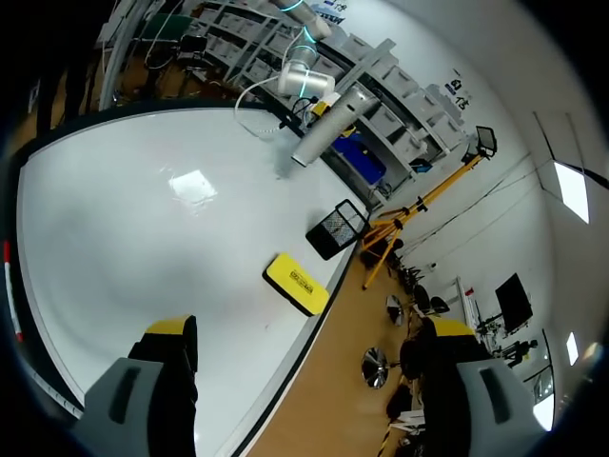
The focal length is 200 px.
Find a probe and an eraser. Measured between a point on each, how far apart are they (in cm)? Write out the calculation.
Probe: at (327, 128), depth: about 31.9 cm
Eraser: at (296, 283), depth: about 30.1 cm
Difference in the image plane: about 26.7 cm
Depth difference = 31.9 - 30.1 = 1.8 cm
Total distance = sqrt(difference in the image plane^2 + depth difference^2) = sqrt(26.7^2 + 1.8^2) = 26.8 cm
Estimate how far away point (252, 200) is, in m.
0.378
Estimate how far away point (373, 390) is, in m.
1.161
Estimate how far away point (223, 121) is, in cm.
46.7
